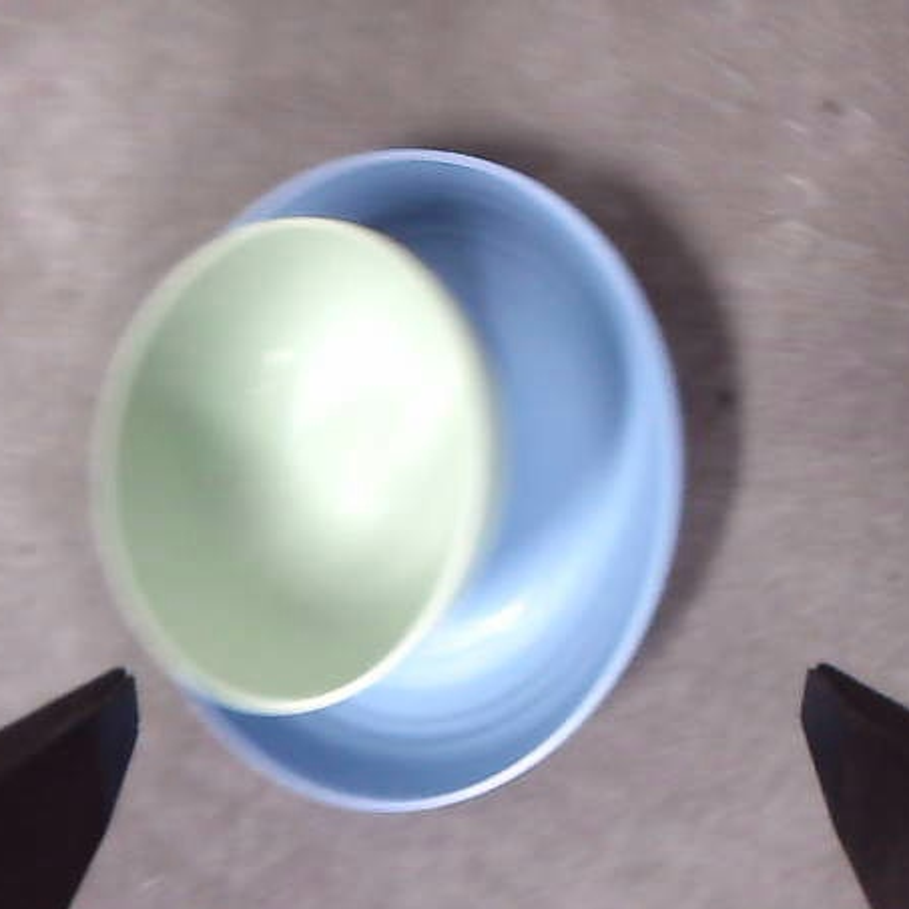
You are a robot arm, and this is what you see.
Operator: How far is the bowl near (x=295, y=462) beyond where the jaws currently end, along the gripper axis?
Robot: 18.9 centimetres
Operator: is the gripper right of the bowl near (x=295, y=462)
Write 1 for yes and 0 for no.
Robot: 1
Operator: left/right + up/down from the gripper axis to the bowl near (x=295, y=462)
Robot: left by 6.1 centimetres, down by 3.6 centimetres
